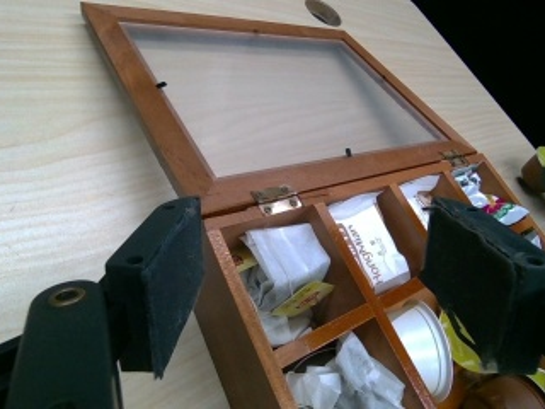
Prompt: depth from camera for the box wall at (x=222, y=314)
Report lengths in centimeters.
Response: Close to 16.2 centimeters.

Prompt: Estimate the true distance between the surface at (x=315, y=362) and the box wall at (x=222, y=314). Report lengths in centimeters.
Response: Straight line: 5.1 centimeters.

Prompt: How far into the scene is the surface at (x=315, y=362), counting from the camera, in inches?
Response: Close to 6.8 inches.

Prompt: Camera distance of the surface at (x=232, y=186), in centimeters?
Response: 18.3 centimeters or so.

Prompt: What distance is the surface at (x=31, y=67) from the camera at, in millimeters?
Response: It's 227 millimeters away.

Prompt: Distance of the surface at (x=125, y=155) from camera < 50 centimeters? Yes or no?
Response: Yes.

